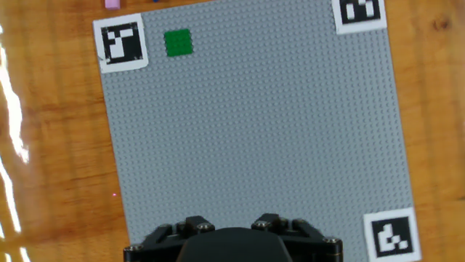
- width of the green block at (178,41) in scene (meters): 0.035
- point-to-point distance the grey baseplate at (256,126)–the green block at (178,41) (meters): 0.154
